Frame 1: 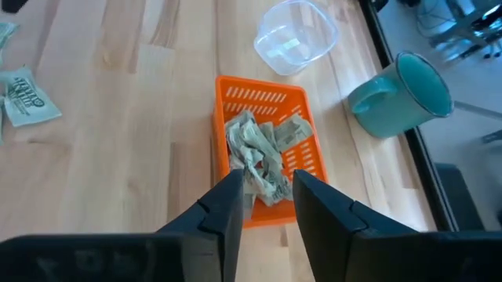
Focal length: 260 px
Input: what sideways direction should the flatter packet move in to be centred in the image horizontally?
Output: right
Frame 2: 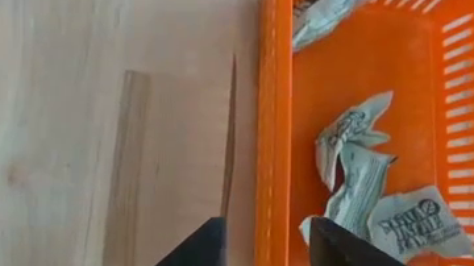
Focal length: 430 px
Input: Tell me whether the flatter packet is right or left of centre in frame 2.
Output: right
